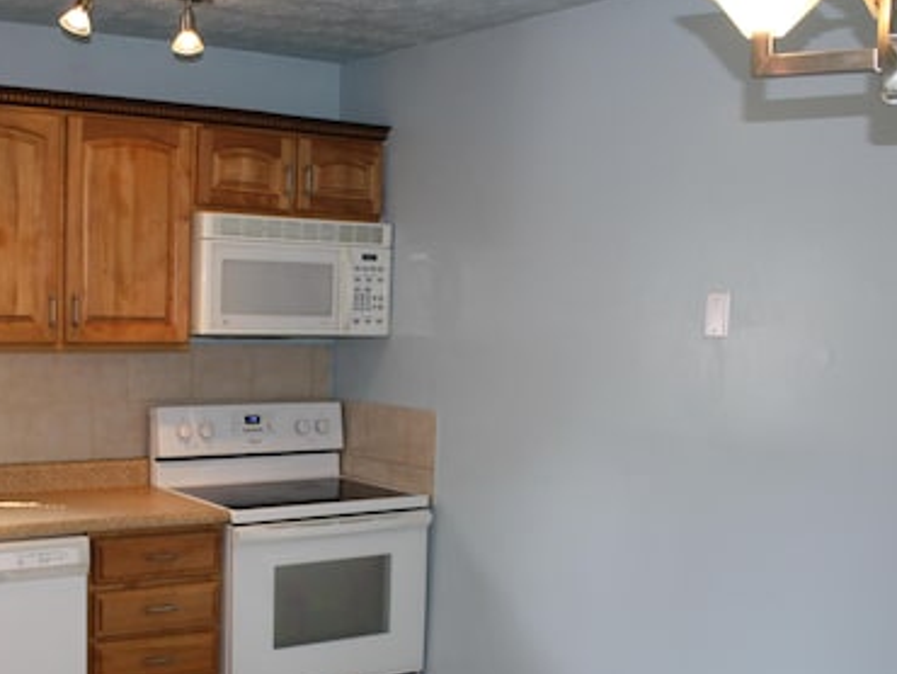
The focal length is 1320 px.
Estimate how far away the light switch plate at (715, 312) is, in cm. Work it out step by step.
Edge pixels: (719, 291), (715, 338)
Physical size: about 12.2 cm
Size in the image = sqrt((719 - 715)^2 + (338 - 291)^2) = 47 px
Distance from the camera = focal length * physical size / size in the image = 1320 * 12.2 / 47 = 342.6 cm
